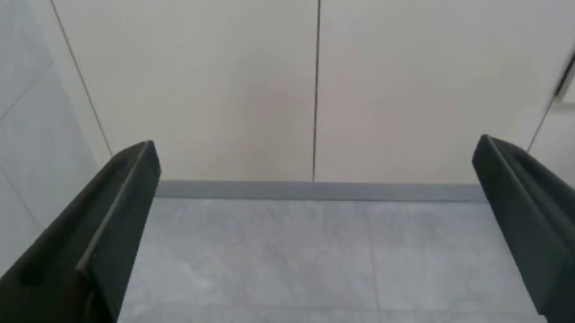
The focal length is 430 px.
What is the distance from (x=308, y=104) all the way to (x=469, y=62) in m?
0.278

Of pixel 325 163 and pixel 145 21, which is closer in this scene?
pixel 145 21

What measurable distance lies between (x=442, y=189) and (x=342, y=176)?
0.883 ft

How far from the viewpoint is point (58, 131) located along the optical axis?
0.753 m

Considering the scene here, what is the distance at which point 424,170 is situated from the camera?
87.9 cm

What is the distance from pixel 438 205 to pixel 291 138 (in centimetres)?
42.6

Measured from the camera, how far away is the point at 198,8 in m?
0.663

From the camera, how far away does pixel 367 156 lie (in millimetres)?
864

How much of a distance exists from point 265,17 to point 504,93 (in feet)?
1.425

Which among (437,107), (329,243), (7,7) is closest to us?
(7,7)

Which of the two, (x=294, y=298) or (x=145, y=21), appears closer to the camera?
(x=145, y=21)

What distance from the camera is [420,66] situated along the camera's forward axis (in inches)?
28.21

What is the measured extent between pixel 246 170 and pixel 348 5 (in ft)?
1.295

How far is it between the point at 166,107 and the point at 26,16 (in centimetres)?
25.6

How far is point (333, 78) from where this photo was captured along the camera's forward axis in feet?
2.431

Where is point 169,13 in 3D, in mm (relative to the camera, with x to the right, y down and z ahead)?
(-185, -231, 672)

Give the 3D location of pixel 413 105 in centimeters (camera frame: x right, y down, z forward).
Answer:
(22.6, -10.0, 77.3)

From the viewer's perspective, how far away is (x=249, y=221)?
100.4cm

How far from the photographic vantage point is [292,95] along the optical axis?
0.767 meters

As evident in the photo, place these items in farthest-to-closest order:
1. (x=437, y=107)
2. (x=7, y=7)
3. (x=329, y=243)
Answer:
(x=329, y=243) > (x=437, y=107) > (x=7, y=7)

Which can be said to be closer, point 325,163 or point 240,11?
point 240,11

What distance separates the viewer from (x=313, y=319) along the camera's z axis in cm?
81.7

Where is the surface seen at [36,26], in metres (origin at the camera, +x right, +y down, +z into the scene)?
(-0.404, -0.216, 0.685)
